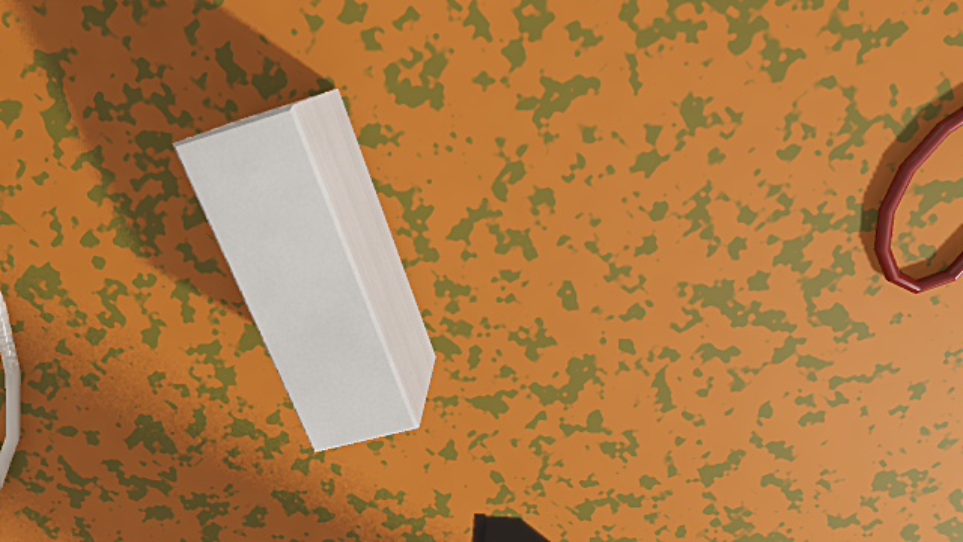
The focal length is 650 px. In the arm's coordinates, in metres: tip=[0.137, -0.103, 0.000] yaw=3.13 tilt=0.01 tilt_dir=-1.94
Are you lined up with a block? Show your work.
Block: pixel (316, 267)
Spot straight below the gripper: (356, 305)
Error right in the image ≈ -0.009 m
Error up in the image ≈ 0.010 m
Image right, in the arm's axes = (cos(yaw), sin(yaw)) = (cos(3.13), sin(3.13)) = (-1.000, 0.012)
Image up, in the arm's axes = (-sin(yaw), cos(yaw)) = (-0.012, -1.000)
Move = error right × image right + error up × image up = -0.009 × (-1.000, 0.012) + 0.010 × (-0.012, -1.000) = (0.009, -0.010) m
Target = tip + move = (0.137, -0.103) + (0.009, -0.010) = (0.146, -0.113) m
Distance to move = √(0.009² + (-0.010)²) = 0.013 m
Lined up (within 0.02 m)? 0.013 < 0.02, so yes
